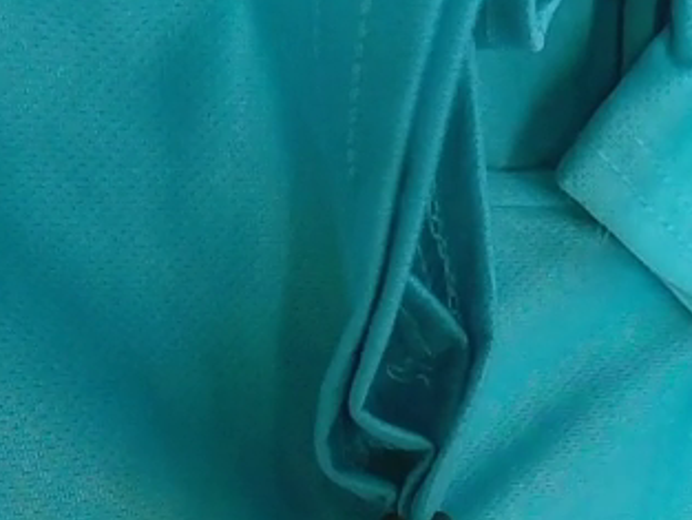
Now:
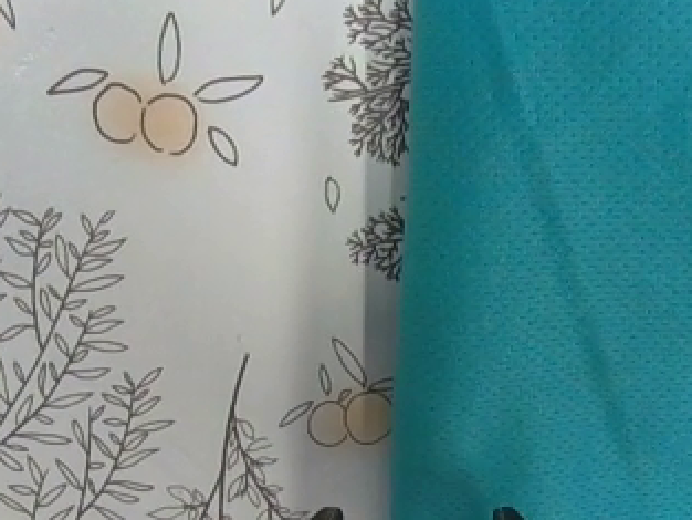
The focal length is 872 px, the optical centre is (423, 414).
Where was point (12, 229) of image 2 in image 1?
out of view
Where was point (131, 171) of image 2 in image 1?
out of view
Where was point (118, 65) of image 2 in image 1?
out of view
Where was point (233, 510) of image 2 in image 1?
out of view
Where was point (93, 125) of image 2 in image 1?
out of view
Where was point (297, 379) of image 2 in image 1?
out of view
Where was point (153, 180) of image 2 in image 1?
out of view
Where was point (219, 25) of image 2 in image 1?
out of view
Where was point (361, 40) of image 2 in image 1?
out of view
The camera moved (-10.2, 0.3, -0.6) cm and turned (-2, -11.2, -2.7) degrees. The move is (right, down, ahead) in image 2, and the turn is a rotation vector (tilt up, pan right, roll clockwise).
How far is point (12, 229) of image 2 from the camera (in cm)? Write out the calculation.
Same point in image 1: out of view, so can't triangulate
Estimated depth: about 14.1 cm
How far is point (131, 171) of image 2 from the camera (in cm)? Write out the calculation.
Same point in image 1: out of view, so can't triangulate
Estimated depth: about 14.2 cm
